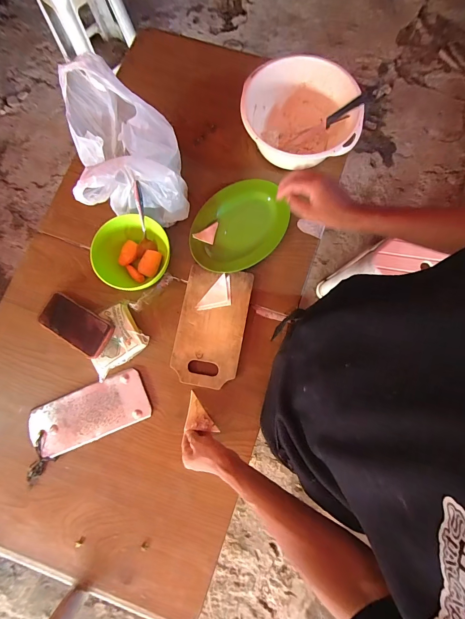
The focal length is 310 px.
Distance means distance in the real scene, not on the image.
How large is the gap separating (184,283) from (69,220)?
0.990 feet

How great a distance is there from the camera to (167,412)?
2.063 feet

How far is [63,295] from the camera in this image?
0.652 meters

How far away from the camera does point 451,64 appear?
5.595ft

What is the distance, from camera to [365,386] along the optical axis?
0.276 meters

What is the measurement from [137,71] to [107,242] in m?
0.459

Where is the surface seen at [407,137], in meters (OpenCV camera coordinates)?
(0.919, -0.905, 1.632)

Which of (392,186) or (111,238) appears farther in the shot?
(392,186)

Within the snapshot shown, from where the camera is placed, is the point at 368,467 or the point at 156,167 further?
the point at 156,167

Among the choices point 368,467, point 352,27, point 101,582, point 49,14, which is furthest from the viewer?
point 352,27

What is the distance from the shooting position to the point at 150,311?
66.1cm

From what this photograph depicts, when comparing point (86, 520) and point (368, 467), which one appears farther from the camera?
point (86, 520)

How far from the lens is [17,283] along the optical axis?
67.6 centimetres

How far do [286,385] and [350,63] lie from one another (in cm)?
207.0

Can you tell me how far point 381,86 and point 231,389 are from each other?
1928mm

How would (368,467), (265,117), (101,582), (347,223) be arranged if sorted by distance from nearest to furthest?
(368,467) → (347,223) → (101,582) → (265,117)

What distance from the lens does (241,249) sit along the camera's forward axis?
2.275 feet

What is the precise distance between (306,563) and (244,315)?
41.3 centimetres

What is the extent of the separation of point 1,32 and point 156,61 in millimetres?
1747

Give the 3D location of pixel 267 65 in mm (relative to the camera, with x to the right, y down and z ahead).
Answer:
(74, -517, 658)

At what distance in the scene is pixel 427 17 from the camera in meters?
1.731

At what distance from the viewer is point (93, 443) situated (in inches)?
24.38

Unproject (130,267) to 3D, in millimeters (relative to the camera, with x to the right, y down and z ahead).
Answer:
(-217, -89, 663)
